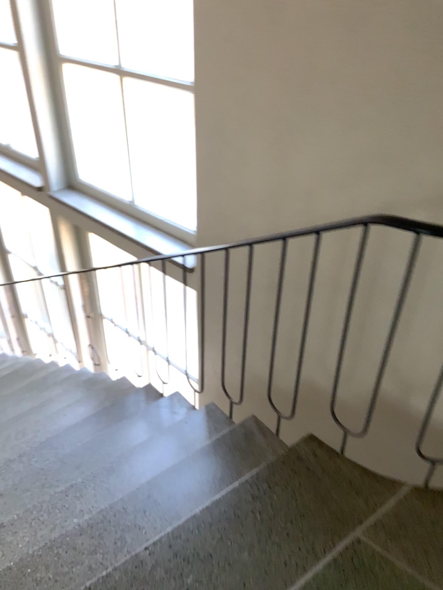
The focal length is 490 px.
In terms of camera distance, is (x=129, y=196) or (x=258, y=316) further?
(x=129, y=196)

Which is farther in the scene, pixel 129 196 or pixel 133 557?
pixel 129 196

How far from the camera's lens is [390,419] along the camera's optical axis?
2.15 metres

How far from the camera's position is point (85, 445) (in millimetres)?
2426

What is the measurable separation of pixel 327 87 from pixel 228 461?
56.7 inches

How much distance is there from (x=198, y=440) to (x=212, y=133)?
1377mm

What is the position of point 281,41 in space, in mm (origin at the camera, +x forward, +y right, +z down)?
(1801, 222, -902)

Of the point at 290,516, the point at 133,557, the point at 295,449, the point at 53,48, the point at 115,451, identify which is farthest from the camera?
the point at 53,48

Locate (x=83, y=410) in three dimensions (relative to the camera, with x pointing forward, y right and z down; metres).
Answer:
(2.91, -0.81, 0.72)

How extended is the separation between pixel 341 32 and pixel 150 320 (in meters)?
1.84

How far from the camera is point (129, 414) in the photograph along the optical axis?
2.67 m

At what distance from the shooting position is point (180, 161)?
281 cm

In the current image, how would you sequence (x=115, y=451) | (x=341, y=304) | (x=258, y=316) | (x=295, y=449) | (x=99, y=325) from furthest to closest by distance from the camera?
(x=99, y=325), (x=258, y=316), (x=115, y=451), (x=341, y=304), (x=295, y=449)

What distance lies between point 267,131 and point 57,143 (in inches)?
81.4

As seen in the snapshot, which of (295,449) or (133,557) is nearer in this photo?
(133,557)

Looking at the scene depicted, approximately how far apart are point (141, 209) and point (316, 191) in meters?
1.58

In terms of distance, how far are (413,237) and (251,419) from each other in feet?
3.82

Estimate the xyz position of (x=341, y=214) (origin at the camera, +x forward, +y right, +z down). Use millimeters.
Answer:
(1916, 469, -289)

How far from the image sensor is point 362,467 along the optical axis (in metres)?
1.80

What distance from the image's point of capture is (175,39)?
247 cm

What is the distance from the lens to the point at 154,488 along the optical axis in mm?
1851

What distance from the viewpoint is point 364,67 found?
1.63 metres

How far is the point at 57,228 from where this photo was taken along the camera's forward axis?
157 inches
